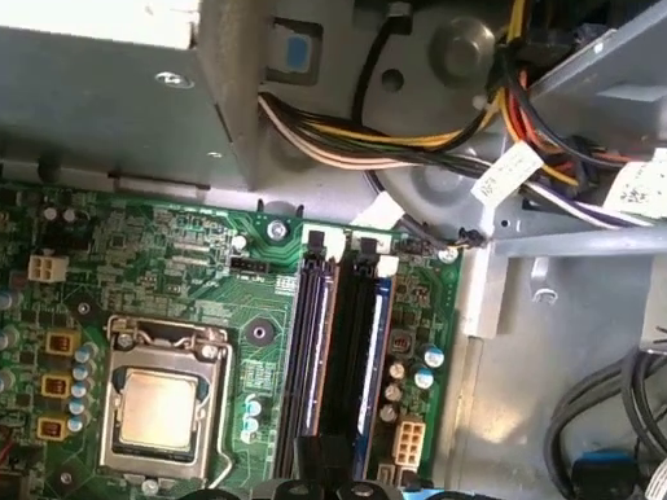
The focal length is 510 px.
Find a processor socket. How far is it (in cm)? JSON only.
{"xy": [167, 397], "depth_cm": 21.3}
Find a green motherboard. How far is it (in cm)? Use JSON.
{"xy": [17, 289], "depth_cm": 21.3}
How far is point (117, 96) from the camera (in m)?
0.099
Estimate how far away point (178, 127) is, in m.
0.118
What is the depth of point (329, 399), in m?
0.208
